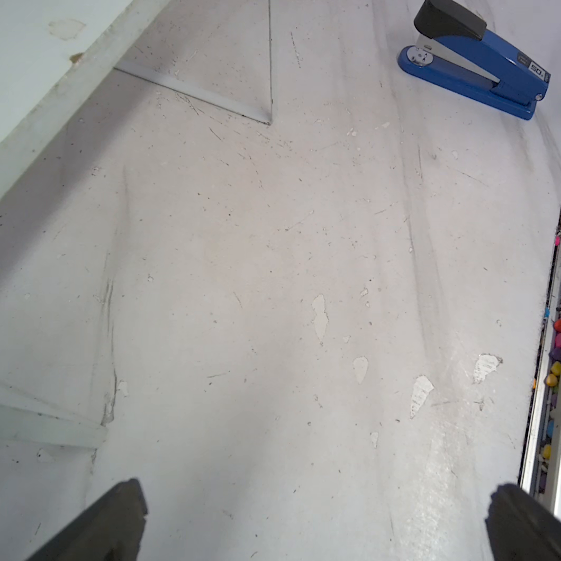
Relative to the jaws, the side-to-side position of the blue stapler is 146 millimeters to the right.
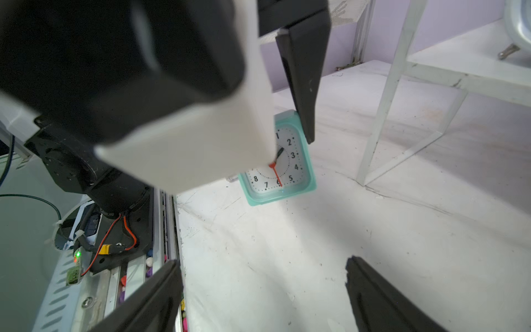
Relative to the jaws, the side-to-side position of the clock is 10 millimeters to the right.
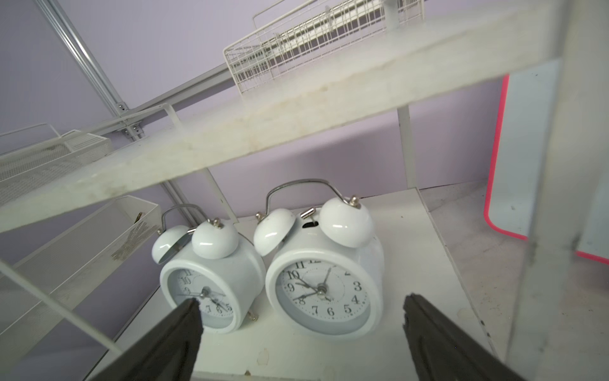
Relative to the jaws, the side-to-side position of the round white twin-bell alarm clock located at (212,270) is 70 millimeters to the left.
